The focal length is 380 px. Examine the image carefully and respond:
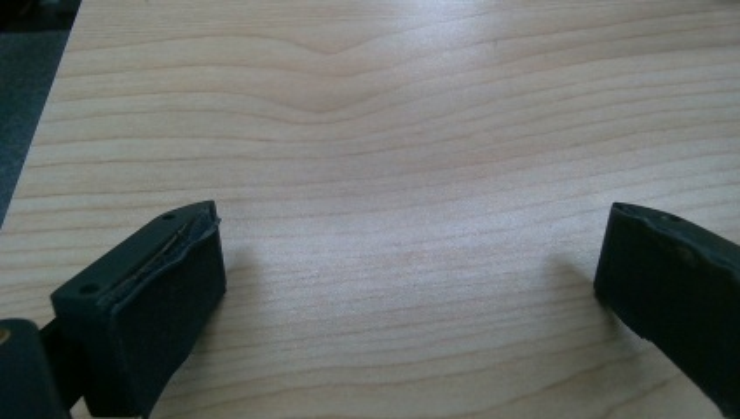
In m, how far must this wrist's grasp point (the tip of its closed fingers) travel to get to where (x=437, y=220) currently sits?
0.012

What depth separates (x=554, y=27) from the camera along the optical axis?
0.435 feet

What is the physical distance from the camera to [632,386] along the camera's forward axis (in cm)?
8.6

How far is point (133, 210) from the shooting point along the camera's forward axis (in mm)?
105

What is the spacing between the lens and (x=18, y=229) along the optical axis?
103mm

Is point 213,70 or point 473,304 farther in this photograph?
point 213,70

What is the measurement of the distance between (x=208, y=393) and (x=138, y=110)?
0.289 ft

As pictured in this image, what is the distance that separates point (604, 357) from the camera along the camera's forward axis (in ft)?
0.293

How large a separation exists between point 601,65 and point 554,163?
4.4 centimetres

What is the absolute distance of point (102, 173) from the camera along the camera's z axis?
0.361ft

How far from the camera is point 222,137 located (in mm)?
115

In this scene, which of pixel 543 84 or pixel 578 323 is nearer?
pixel 578 323

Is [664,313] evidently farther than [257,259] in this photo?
No

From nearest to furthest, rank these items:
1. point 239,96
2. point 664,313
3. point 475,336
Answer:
point 664,313 < point 475,336 < point 239,96

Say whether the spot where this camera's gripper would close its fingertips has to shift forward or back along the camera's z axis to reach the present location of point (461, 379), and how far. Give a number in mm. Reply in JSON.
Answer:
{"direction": "back", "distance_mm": 24}

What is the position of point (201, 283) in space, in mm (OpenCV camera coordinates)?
(-34, 15, 76)

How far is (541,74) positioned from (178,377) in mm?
136

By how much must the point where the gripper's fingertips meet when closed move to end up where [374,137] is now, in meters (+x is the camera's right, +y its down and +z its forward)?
(-0.009, -0.024, 0.003)

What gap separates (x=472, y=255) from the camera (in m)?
0.100

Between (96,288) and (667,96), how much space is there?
158 mm

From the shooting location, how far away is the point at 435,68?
125mm

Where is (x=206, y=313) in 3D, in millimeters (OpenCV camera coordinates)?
(-34, 22, 79)

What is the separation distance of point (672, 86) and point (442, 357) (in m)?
0.115

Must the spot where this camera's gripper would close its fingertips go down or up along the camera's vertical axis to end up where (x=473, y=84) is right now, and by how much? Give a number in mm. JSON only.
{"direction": "up", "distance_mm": 42}

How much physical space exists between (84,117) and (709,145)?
7.55 inches

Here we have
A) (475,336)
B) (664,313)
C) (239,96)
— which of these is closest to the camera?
(664,313)

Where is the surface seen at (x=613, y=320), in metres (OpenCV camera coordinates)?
(0.060, 0.027, 0.093)
